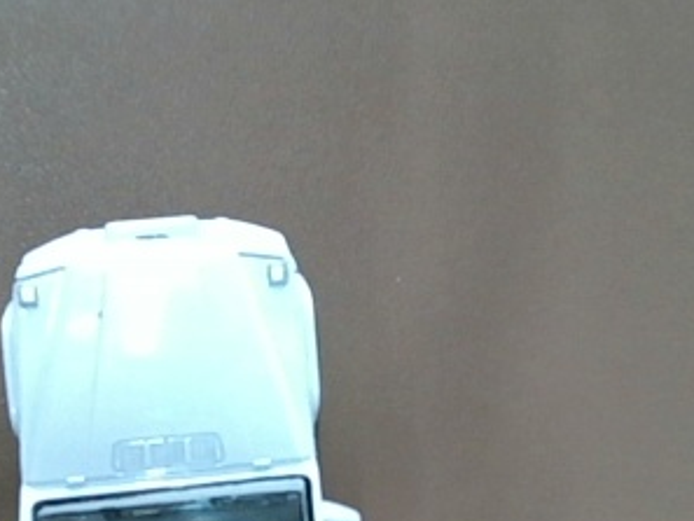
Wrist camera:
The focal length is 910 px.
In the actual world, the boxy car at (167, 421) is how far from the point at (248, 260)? Straight-line distance, the boxy car at (167, 421) to the point at (248, 260): 30 mm.
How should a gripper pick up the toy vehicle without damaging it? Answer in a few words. Grip the body sides gently, avoiding the mirrors
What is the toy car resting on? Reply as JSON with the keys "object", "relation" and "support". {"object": "toy car", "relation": "on", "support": "brown surface"}
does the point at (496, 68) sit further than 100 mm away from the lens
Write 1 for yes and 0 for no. 1
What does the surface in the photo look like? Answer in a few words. Plain, brown and flat
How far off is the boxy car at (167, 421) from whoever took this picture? The depth of the boxy car at (167, 421) is 136 mm.
